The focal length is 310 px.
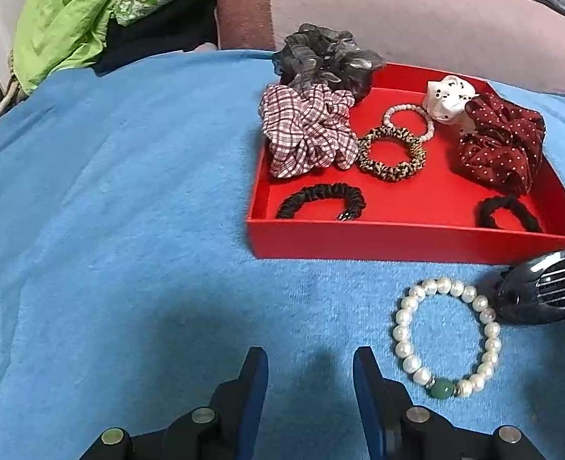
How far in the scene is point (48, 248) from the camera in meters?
0.208

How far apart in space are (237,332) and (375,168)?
5.85 inches

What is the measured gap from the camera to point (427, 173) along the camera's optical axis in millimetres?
223

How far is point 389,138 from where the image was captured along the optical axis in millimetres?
254

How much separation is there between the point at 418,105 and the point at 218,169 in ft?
0.713

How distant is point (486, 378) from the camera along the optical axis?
122mm

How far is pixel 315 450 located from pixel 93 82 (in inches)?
22.73

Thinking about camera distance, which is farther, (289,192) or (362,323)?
(289,192)

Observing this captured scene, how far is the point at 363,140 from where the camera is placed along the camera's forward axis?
237mm

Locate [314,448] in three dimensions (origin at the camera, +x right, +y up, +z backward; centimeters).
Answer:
(1.3, -9.9, -11.6)

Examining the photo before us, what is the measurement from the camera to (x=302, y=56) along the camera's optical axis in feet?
0.764

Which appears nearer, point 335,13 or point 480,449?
point 480,449

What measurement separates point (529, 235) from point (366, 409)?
0.145m

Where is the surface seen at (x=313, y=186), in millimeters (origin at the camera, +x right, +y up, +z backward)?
(21, 30, -210)

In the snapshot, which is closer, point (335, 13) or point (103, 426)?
point (103, 426)

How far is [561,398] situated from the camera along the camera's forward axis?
105 millimetres

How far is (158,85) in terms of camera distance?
0.377 metres

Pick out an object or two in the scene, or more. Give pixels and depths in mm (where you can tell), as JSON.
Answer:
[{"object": "blue towel", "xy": [113, 242], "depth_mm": 205}, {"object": "white pearl bracelet", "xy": [446, 337]}, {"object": "red tray", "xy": [415, 242], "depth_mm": 161}, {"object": "dark red white-dotted scrunchie", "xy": [499, 144], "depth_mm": 196}, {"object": "leopard-print band", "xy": [389, 151]}, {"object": "red-and-white checked scrunchie", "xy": [309, 133], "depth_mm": 213}]
